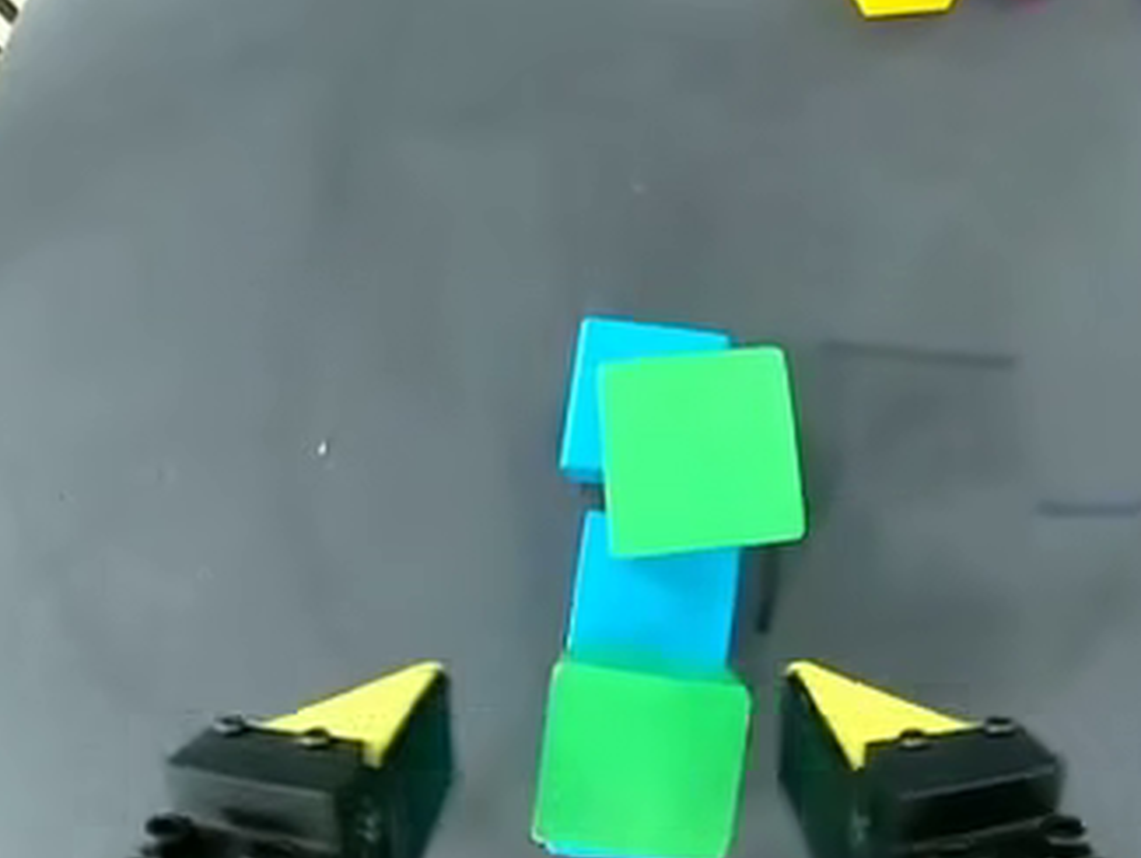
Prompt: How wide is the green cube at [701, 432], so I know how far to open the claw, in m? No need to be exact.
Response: It's about 0.03m across.

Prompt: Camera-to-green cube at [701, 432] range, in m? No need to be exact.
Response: 0.11m.

